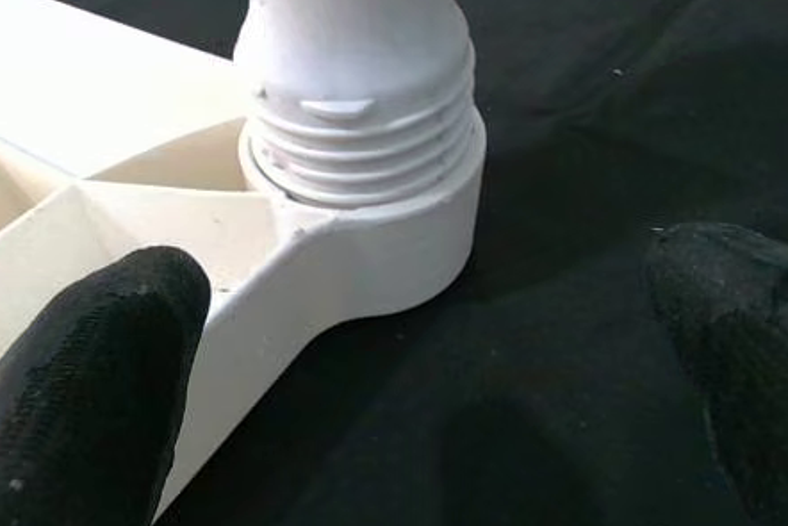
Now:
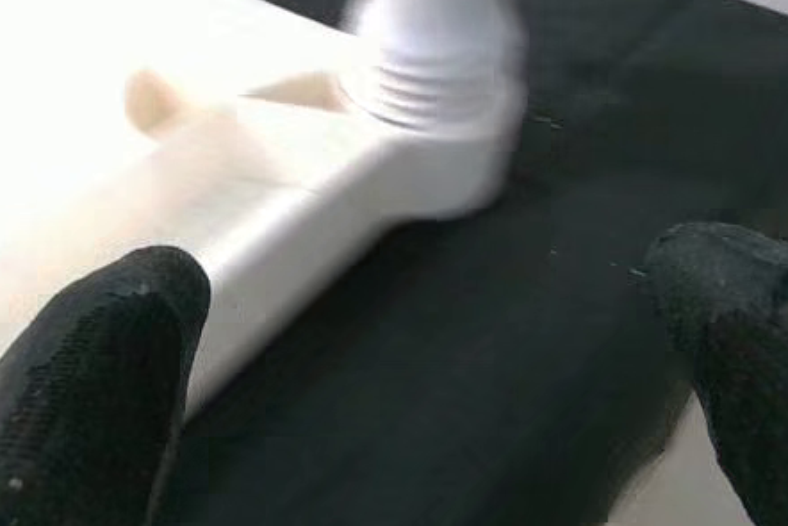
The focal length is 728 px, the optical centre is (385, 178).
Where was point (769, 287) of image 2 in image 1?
on the gripper
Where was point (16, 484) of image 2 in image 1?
on the gripper
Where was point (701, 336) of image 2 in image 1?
on the gripper
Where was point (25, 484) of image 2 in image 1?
on the gripper
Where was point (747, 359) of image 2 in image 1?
on the gripper
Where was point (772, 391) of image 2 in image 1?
on the gripper
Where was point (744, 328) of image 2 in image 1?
on the gripper
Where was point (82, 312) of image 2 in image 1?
on the gripper
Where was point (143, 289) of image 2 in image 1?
on the gripper
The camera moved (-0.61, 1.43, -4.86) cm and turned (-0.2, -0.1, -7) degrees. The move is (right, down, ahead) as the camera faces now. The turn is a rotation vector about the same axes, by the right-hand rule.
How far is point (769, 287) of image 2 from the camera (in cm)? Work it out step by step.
Match in image 1: it moves with the camera, so can't triangulate
Depth by eye ~ 7.8 cm
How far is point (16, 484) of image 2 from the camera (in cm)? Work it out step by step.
Match in image 1: it moves with the camera, so can't triangulate
Depth by eye ~ 6.0 cm
